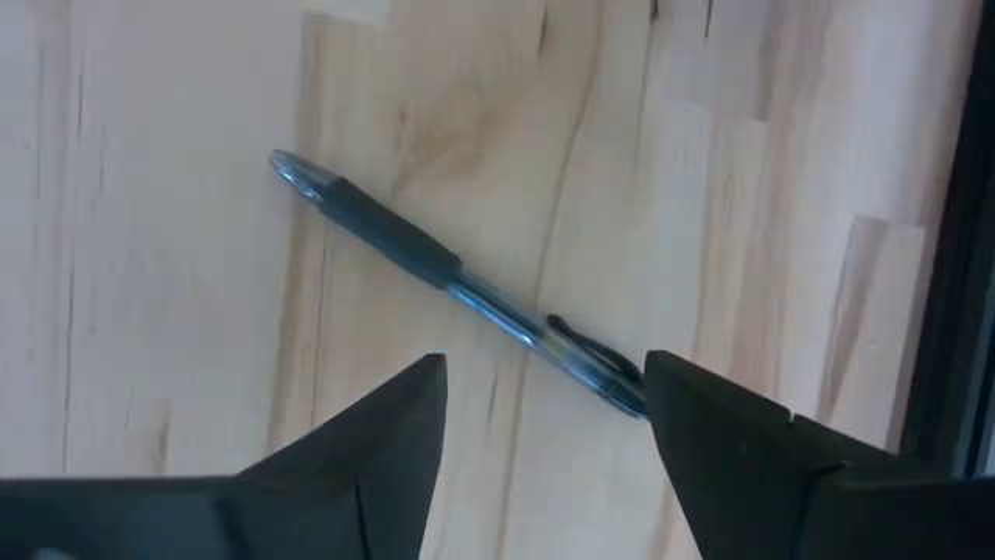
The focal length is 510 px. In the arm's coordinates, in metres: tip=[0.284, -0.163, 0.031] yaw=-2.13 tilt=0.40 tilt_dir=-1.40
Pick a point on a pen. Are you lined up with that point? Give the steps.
Pen: at (456, 282)
Where the gripper would land: (487, 329)
Error right in the image ≈ -0.010 m
Error up in the image ≈ 0.015 m
Image right, in the arm's axes = (cos(yaw), sin(yaw)) = (cos(-2.13), sin(-2.13)) = (-0.531, -0.848)
Image up, in the arm's axes = (-sin(yaw), cos(yaw)) = (0.848, -0.531)
Move = error right × image right + error up × image up = -0.010 × (-0.531, -0.848) + 0.015 × (0.848, -0.531) = (0.018, 0.001) m
Goal = tip + move = (0.284, -0.163) + (0.018, 0.001) = (0.302, -0.162) m
Distance to move = √(0.018² + 0.001²) = 0.018 m
Lined up (within 0.02 m)? 0.018 < 0.02, so yes
